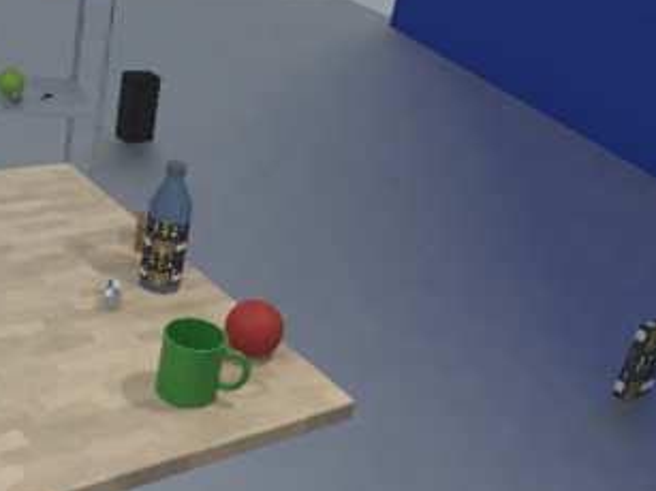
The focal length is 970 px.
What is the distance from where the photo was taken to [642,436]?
2.669 metres

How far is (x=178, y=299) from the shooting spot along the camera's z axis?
143.6 cm

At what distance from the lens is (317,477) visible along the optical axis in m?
2.206

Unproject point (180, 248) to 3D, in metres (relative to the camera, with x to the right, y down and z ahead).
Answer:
(-0.217, 0.005, 1.420)

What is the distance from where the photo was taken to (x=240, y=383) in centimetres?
121.2

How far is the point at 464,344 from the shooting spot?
114.80 inches

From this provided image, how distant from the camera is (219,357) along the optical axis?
1.186 meters

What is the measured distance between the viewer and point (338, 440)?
7.707 ft

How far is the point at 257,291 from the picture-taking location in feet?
9.652

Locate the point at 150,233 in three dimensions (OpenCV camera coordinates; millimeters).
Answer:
(-259, -17, 1406)

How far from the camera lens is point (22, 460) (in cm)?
104.2

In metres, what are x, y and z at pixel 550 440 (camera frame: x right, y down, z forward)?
(0.562, 0.501, 2.553)
